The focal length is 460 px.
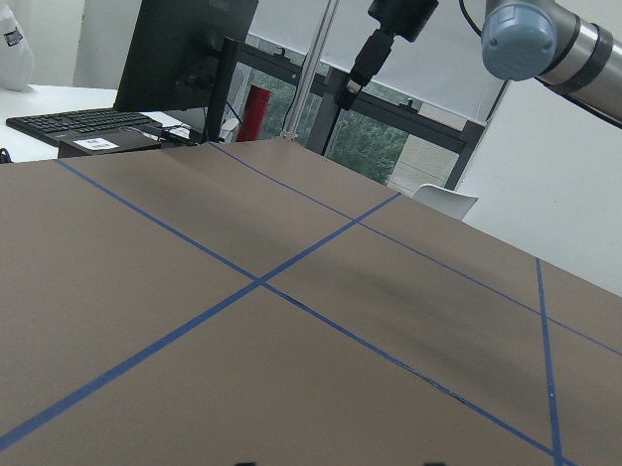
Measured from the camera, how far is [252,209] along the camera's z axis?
830mm

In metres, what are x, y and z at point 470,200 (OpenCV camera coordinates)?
(0.707, -0.145, 2.050)

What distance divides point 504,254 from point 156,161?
0.83 metres

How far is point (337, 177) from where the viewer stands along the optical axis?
1.23m

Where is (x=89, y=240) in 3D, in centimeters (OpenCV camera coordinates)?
(-26.9, 1.0, 56.0)

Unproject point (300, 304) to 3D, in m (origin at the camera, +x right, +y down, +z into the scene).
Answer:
(-0.014, 0.093, 0.599)

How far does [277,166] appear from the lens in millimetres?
1121

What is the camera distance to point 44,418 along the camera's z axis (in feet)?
1.10

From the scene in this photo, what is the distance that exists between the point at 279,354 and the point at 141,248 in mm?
230

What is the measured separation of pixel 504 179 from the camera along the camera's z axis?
222.0 cm

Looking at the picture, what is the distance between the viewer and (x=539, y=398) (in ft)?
1.96

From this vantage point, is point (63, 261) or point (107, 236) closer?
point (63, 261)

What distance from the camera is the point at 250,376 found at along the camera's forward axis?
0.45 metres

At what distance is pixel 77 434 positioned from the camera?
33.2cm

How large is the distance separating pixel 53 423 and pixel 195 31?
0.95m

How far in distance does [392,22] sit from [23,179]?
552 millimetres

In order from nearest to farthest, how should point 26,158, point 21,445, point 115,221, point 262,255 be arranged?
point 21,445 < point 115,221 < point 262,255 < point 26,158

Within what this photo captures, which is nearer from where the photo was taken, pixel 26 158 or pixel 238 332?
pixel 238 332

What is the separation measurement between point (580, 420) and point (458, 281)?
324 millimetres

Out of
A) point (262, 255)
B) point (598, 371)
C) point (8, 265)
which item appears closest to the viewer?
point (8, 265)

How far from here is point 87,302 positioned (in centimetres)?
46.1

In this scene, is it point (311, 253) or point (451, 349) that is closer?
point (451, 349)

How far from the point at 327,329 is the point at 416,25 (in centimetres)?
42.8
